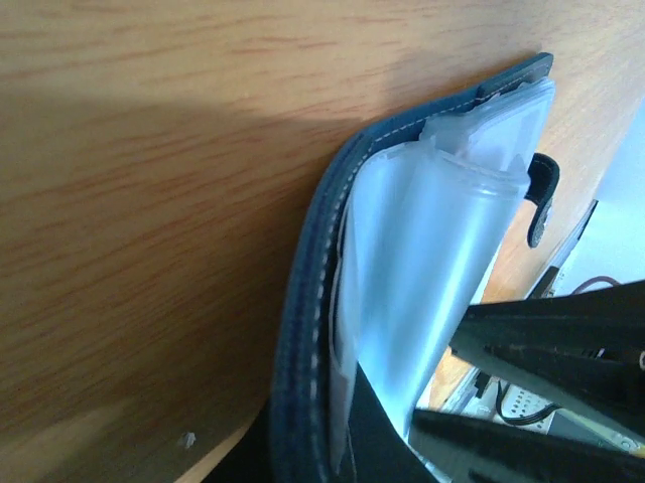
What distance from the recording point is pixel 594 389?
4.55 inches

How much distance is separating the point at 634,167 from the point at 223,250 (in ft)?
2.273

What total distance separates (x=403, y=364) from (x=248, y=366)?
0.041 metres

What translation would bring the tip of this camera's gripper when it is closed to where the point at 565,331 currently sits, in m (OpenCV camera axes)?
(0.061, -0.010, 0.003)

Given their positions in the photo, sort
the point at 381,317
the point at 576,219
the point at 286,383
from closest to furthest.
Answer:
the point at 286,383 → the point at 381,317 → the point at 576,219

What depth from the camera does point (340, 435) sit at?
0.061 m

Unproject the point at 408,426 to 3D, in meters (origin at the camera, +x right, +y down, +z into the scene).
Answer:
(0.023, 0.049, 0.102)

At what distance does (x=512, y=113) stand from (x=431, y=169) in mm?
41

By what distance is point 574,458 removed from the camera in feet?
0.246

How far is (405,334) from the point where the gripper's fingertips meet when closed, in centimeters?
2.3

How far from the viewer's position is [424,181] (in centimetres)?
8.0

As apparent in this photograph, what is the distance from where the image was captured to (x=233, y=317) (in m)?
0.070

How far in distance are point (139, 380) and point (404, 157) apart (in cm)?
6.1

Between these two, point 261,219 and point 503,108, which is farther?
point 503,108

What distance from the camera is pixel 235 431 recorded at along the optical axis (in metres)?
0.087

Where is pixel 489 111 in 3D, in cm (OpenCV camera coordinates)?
(4.1, -3.1, 9.6)

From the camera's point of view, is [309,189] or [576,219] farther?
[576,219]

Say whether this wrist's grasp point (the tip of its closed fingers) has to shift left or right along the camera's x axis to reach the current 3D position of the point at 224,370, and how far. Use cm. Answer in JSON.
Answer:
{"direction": "left", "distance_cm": 1.9}

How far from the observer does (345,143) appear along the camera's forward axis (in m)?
0.073

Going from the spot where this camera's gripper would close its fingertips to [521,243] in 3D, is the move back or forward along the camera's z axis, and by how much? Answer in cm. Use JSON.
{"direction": "forward", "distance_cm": 16.7}

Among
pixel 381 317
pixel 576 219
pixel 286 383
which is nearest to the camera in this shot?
pixel 286 383

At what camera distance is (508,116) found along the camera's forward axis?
10.0 centimetres

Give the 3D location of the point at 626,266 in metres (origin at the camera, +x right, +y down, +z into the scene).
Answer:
(0.495, 0.045, 0.630)

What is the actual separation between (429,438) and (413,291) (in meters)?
0.035

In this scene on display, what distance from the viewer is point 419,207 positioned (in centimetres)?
8.2

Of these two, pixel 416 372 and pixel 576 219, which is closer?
pixel 416 372
